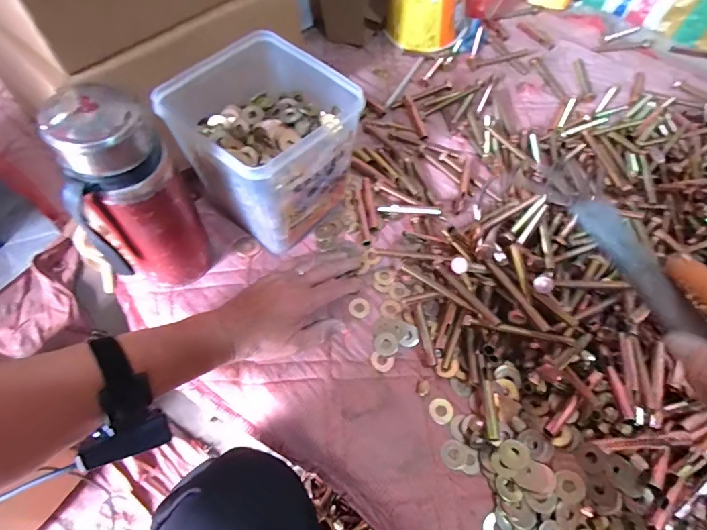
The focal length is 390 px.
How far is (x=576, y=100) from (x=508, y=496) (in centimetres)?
57.3

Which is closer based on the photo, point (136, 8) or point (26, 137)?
point (136, 8)

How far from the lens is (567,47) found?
2.212ft

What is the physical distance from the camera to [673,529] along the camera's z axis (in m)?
0.332

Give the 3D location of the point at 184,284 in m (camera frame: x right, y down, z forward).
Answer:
(-0.192, 0.022, 0.443)

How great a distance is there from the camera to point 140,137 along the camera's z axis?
28.8 centimetres

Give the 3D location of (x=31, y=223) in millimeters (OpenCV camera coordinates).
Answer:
(-800, -102, 968)

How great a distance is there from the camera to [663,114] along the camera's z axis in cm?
57.7

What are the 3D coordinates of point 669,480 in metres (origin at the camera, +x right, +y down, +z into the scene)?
(0.269, 0.184, 0.333)

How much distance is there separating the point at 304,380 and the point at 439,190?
298 mm

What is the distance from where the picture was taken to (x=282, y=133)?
1.329 ft

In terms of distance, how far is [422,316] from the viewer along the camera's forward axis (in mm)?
426

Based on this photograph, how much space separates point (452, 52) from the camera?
0.653 meters

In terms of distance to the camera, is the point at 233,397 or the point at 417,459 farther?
the point at 233,397

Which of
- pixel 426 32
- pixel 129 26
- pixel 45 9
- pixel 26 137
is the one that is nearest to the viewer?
pixel 45 9

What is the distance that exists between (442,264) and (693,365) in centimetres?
24.0

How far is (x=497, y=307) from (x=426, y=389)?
121mm

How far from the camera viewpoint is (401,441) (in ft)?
1.203

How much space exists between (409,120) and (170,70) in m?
0.330

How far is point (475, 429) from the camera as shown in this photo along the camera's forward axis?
36.8cm

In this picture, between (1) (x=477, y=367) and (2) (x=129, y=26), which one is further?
(2) (x=129, y=26)

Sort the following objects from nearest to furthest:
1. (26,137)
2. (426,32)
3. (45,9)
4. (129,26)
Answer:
1. (45,9)
2. (129,26)
3. (26,137)
4. (426,32)

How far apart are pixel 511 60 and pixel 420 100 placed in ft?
0.659
